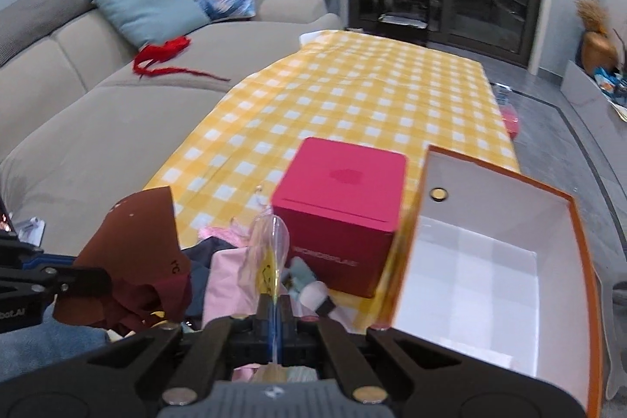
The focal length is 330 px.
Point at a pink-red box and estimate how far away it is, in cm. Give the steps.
Location: (337, 197)
Edge pixels: (270, 201), (397, 228)
Span in the image = √((397 − 270)² + (228 − 201)²) = 130 px
Actual span ≈ 11.2 cm
Depth = focal length × actual span ÷ span in the image = 330 × 11.2 ÷ 130 = 28.4 cm
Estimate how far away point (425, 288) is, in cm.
33.7
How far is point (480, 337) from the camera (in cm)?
28.8
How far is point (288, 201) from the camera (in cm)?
28.6
